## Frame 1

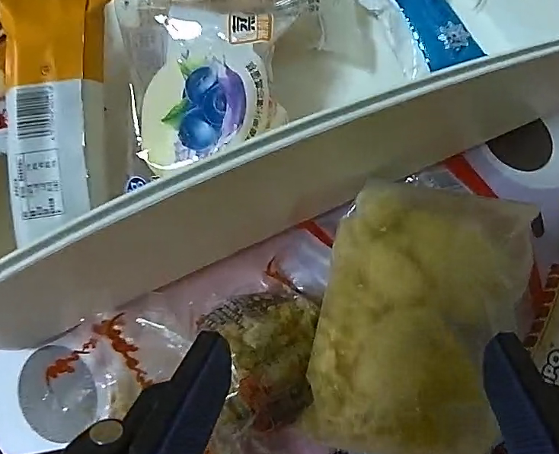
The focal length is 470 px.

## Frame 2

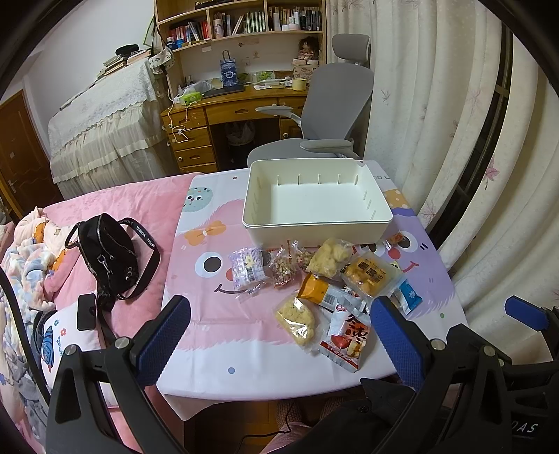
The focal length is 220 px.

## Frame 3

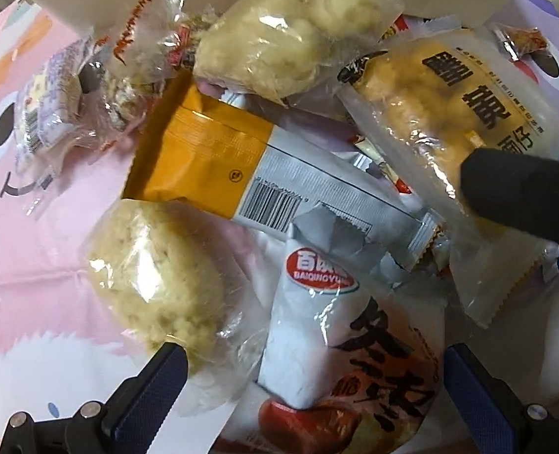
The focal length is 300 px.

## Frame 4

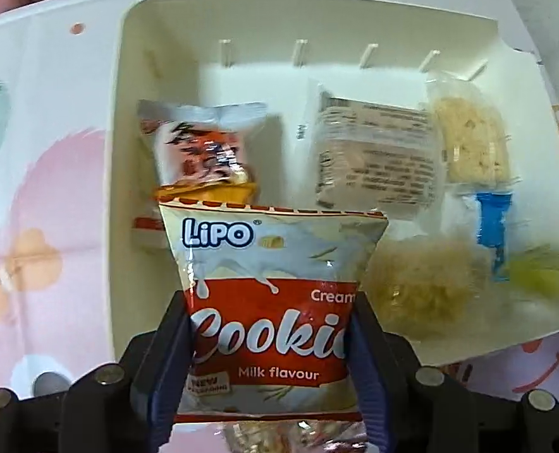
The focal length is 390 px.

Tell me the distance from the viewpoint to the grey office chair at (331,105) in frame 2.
Depth: 91.6 centimetres.
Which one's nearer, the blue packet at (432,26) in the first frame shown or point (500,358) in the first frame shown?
Point (500,358) in the first frame shown is nearer.
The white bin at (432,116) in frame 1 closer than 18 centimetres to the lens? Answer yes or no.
Yes.
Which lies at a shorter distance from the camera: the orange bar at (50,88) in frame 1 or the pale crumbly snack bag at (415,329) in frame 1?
I'd say the pale crumbly snack bag.
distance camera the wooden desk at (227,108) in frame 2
Roughly 123.2 centimetres from the viewpoint.
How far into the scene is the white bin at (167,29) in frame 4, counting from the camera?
The white bin at (167,29) in frame 4 sits about 24.6 centimetres away.
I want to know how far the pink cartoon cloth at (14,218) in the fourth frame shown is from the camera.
I'd estimate 26.8 centimetres.
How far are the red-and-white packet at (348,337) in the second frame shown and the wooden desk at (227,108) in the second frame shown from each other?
144.7 centimetres
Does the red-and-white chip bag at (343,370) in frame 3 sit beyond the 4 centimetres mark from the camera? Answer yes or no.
Yes.
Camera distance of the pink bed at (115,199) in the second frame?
Depth: 88.3 centimetres.
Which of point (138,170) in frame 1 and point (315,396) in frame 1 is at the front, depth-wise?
Closer: point (315,396) in frame 1
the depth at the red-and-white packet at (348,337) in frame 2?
30.7 centimetres.
